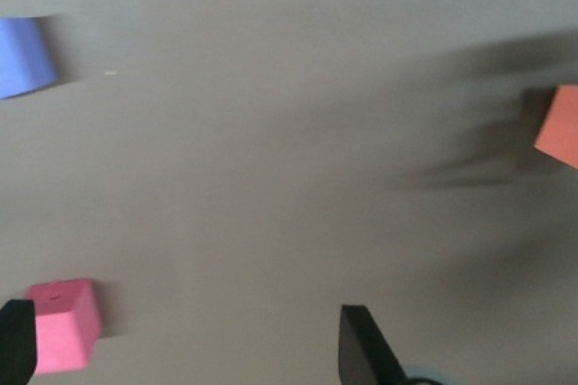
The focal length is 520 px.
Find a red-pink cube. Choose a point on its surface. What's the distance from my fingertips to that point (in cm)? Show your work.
Where the fingertips would meet: pixel (188, 333), depth ≈ 16.4 cm
Red-pink cube: pixel (64, 324), depth ≈ 45.9 cm
Forward = object depth − fingertip depth = 45.9 − 16.4 = 29.5 cm
Right of the fingertips ≈ -12.9 cm
Down from the fingertips ≈ 10.4 cm
Total distance = √(forward² + right² + down²) = √(29.5² + (-12.9)² + 10.4²) = 33.8 cm
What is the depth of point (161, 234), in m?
0.499
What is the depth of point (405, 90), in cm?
46.4
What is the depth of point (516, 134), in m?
0.473
